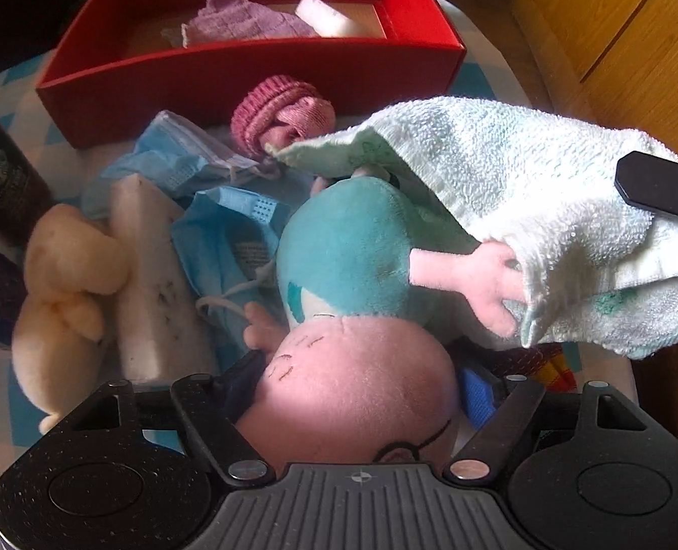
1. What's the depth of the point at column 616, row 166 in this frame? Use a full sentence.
Relative to the camera, the point at column 616, row 166 sits at a depth of 9.3 centimeters.
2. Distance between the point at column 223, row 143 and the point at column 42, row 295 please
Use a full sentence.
The distance separating the point at column 223, row 143 and the point at column 42, row 295 is roughly 15.3 centimeters.
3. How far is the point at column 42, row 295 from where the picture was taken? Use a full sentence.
The point at column 42, row 295 appears at a camera distance of 12.5 centimeters.
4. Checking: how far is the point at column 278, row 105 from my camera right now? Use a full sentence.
Looking through the camera, the point at column 278, row 105 is about 19.6 centimeters away.
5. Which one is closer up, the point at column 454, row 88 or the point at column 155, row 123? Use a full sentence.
Comparing the point at column 454, row 88 and the point at column 155, row 123, the smaller distance from the camera belongs to the point at column 155, row 123.
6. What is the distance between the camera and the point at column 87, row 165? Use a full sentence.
The distance from the camera to the point at column 87, row 165 comes out to 21.9 centimeters.
